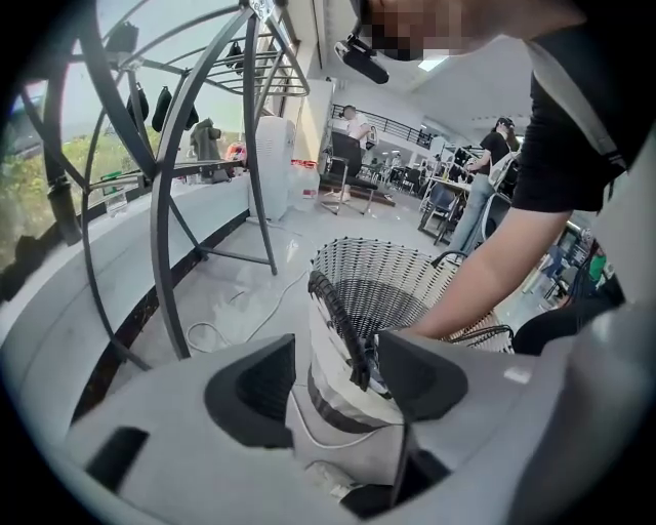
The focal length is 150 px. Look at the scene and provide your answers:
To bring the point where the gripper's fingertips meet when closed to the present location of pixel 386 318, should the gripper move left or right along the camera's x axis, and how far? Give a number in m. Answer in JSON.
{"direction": "right", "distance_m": 0.181}

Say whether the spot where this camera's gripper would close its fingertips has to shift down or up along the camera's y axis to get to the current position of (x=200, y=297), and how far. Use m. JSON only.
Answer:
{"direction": "down", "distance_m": 0.115}

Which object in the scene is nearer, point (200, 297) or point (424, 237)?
point (200, 297)

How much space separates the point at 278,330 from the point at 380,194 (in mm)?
3517

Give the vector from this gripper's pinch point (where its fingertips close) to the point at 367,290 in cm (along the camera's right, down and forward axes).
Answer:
(10.6, 4.8, 37.3)

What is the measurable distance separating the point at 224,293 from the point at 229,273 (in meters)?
0.141

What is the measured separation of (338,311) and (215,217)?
1039 millimetres

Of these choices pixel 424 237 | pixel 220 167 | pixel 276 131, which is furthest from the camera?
pixel 424 237

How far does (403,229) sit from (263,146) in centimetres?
179.7

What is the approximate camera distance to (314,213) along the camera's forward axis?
1673 millimetres

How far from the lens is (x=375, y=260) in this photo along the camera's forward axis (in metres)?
0.436

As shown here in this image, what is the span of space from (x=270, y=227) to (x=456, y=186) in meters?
1.860

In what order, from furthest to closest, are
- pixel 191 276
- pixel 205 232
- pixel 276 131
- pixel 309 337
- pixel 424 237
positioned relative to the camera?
pixel 424 237, pixel 276 131, pixel 205 232, pixel 191 276, pixel 309 337

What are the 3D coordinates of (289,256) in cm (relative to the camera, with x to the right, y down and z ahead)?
(-25.9, -1.4, 92.7)

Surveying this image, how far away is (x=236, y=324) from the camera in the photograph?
501mm

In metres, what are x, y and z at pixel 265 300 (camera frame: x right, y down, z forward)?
(-0.286, 0.182, 0.628)

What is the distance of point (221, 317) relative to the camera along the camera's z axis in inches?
19.93

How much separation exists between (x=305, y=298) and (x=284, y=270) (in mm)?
229

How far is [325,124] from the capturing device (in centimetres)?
189.3

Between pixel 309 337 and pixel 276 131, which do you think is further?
pixel 276 131

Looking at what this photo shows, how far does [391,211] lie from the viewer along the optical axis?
8.603 feet

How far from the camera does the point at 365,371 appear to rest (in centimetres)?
11.1

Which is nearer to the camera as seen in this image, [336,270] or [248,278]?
[336,270]

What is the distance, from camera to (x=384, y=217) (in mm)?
2156

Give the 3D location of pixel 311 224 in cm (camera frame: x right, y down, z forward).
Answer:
(-19.3, -32.7, 140.7)

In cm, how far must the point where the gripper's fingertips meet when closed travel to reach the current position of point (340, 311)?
1.4

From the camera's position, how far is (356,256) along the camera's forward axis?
42.4 centimetres
